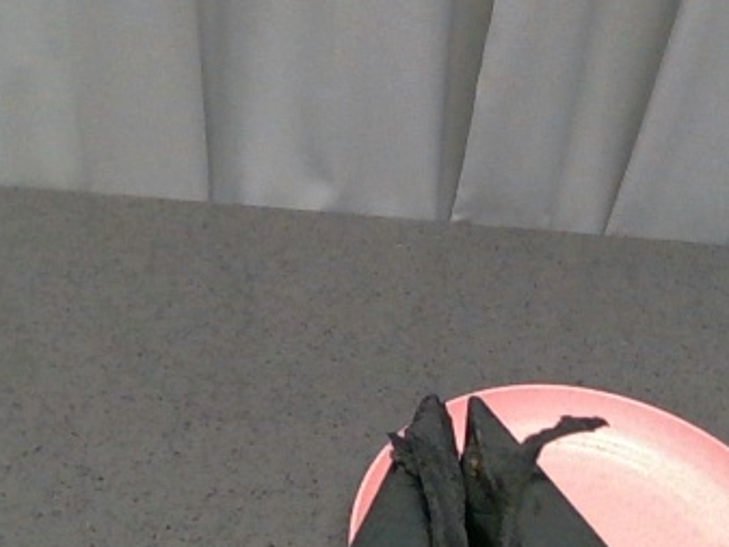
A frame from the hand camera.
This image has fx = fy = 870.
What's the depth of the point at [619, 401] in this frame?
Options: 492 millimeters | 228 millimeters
492 millimeters
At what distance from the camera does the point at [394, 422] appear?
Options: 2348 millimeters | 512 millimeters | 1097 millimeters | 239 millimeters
512 millimeters
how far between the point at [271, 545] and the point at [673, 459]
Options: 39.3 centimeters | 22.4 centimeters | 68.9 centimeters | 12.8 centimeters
22.4 centimeters
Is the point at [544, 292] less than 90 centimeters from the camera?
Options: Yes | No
Yes
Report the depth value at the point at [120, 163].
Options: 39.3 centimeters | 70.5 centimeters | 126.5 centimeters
70.5 centimeters
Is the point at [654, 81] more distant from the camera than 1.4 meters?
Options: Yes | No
No
